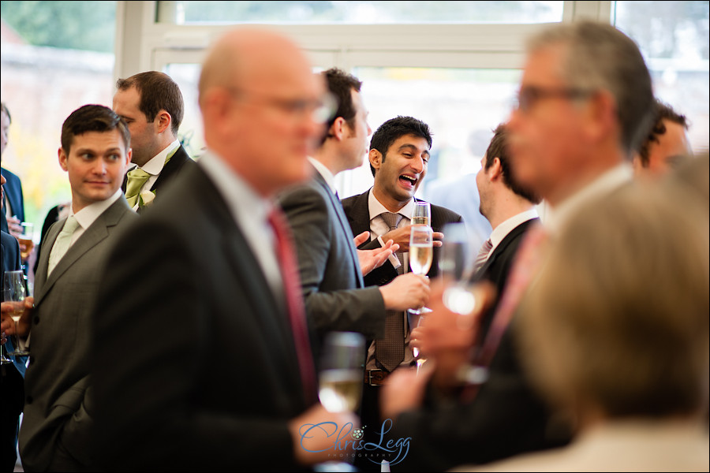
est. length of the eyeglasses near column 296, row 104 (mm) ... 138
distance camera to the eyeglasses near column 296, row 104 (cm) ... 140
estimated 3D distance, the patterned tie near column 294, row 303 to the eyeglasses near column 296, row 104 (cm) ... 26
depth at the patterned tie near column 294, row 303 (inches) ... 58
